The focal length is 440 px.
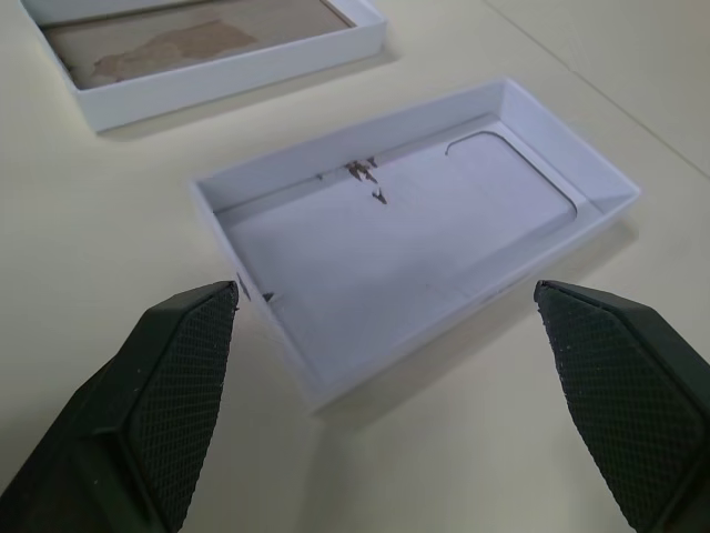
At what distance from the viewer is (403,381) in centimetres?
15.8

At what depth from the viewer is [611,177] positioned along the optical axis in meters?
0.214

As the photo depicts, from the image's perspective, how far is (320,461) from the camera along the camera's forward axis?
0.455 feet

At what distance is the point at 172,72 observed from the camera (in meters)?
0.201

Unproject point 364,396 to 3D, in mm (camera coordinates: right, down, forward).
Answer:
(5, 46, 153)

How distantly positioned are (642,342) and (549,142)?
0.195 meters

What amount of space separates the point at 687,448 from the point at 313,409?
0.356 feet

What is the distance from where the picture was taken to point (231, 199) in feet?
0.621

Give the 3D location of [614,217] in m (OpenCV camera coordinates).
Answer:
(0.125, -0.023, 0.205)

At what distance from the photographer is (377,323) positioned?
168mm

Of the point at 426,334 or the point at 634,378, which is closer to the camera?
the point at 634,378

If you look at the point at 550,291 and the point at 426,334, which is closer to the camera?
the point at 550,291

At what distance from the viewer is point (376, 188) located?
0.678 ft

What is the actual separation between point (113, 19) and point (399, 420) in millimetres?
270

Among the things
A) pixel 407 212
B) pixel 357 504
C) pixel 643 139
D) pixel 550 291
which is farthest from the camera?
pixel 643 139

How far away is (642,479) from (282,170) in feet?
0.549

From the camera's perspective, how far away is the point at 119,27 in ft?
0.817

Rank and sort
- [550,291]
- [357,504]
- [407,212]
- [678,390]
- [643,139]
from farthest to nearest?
[643,139], [407,212], [357,504], [550,291], [678,390]

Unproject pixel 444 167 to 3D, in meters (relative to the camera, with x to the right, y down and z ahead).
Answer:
(0.048, -0.050, 0.221)

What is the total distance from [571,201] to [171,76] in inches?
8.02

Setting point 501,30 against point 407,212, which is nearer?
point 407,212

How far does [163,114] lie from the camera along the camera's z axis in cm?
21.5

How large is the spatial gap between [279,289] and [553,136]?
0.555ft
